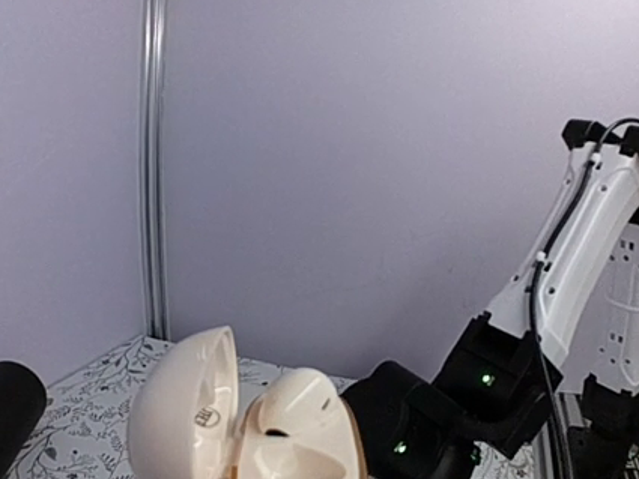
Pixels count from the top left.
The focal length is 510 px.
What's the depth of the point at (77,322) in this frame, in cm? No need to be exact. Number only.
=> 77
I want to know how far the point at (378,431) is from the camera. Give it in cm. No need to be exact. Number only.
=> 29
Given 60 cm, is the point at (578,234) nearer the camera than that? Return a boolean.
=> True
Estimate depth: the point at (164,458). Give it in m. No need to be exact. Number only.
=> 0.06
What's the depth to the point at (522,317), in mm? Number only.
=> 351
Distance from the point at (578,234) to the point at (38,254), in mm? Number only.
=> 686
